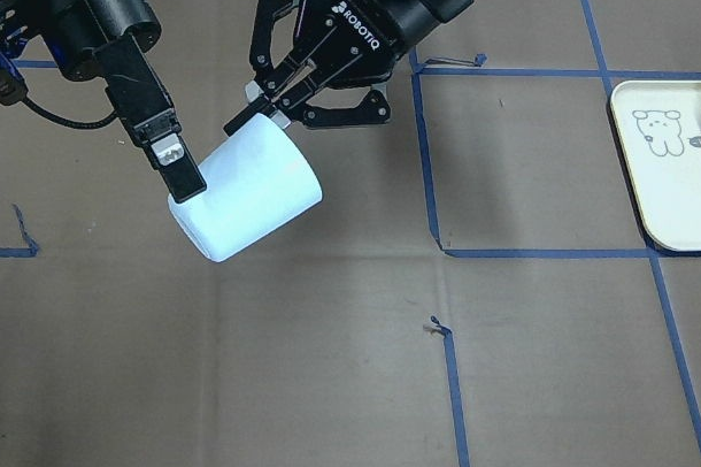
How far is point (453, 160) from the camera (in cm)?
92.7
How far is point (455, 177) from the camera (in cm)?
91.4
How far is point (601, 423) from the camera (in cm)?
78.6
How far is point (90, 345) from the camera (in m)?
0.800
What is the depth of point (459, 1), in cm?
47.3
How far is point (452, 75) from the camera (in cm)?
98.6
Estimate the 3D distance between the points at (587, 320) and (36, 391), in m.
0.563
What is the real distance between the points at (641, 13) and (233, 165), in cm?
74.7
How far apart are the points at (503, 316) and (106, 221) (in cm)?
43.3
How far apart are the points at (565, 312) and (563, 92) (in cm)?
28.1
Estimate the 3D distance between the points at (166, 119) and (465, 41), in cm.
62.3
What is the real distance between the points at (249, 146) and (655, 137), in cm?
62.5
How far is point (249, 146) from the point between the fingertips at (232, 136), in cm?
3.2
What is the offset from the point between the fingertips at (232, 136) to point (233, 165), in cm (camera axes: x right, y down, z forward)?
0.3, 1.9, -3.3
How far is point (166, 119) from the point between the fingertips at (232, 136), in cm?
8.9
